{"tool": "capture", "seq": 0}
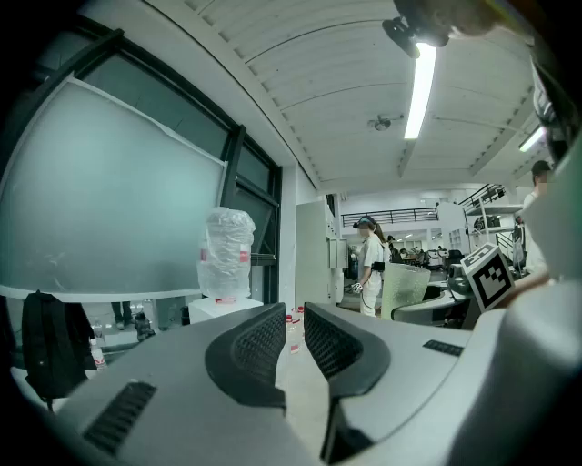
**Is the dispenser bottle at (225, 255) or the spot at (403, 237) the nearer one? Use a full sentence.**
Comparing the dispenser bottle at (225, 255) and the spot at (403, 237), the smaller distance from the camera belongs to the dispenser bottle at (225, 255).

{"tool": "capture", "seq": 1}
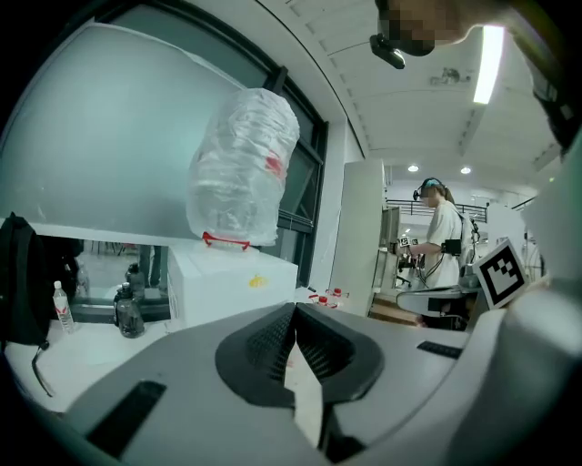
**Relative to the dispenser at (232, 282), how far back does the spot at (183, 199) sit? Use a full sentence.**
From the viewpoint, the spot at (183, 199) is farther than the dispenser at (232, 282) by approximately 42.6 cm.

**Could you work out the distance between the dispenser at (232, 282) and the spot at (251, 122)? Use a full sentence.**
The distance separating the dispenser at (232, 282) and the spot at (251, 122) is roughly 35.5 cm.

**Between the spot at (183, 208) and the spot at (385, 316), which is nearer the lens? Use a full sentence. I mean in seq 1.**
Of the two, the spot at (385, 316) and the spot at (183, 208), the one nearest the camera is the spot at (183, 208).

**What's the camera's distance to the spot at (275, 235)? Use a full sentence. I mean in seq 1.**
From the lens, the spot at (275, 235) is about 32.5 cm away.

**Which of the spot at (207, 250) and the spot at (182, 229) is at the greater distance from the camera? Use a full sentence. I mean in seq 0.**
Between the spot at (207, 250) and the spot at (182, 229), the one lying at greater depth is the spot at (182, 229).

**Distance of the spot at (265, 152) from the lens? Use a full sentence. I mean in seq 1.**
Seen from the camera, the spot at (265, 152) lies at a depth of 29.5 cm.

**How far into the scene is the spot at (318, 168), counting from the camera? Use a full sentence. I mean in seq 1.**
The distance between the lens and the spot at (318, 168) is 155.9 cm.

